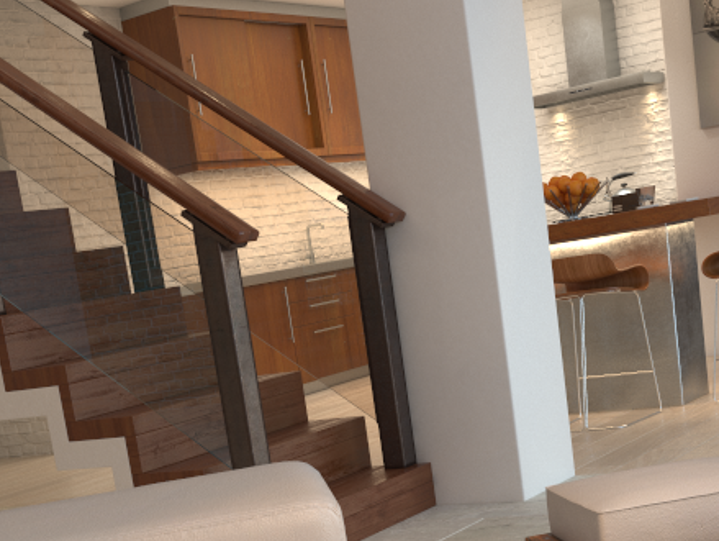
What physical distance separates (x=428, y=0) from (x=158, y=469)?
1.78 meters

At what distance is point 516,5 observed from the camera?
5.33 metres

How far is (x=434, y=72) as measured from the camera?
5068mm

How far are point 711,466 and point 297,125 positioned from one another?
28.6 ft

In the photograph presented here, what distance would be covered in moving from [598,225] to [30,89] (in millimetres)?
2863

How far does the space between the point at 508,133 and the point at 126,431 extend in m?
1.68

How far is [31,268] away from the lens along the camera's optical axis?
4.81m

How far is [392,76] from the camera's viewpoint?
5.15 metres

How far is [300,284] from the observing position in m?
5.34

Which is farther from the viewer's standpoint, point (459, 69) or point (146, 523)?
point (459, 69)

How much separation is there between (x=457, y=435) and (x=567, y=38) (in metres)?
7.25

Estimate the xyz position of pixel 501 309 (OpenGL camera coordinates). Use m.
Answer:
(0.48, -0.14, -5.01)

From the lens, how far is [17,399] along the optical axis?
4.84 m

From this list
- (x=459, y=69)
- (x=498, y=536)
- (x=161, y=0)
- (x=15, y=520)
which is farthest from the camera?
(x=161, y=0)

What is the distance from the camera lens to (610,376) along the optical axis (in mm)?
6879

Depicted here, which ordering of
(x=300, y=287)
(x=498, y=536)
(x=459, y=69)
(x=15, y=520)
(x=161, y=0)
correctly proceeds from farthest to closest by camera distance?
(x=161, y=0) > (x=300, y=287) > (x=459, y=69) > (x=498, y=536) > (x=15, y=520)

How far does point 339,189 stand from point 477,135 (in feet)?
1.67

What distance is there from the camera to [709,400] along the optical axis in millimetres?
6909

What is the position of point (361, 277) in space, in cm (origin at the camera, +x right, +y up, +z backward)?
(0, -3, -516)

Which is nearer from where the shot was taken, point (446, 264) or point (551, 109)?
point (446, 264)

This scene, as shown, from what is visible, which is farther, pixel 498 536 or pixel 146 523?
pixel 498 536

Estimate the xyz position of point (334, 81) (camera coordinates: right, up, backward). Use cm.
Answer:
(-21, 142, -1174)

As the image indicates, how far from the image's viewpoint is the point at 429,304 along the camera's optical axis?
16.9 ft
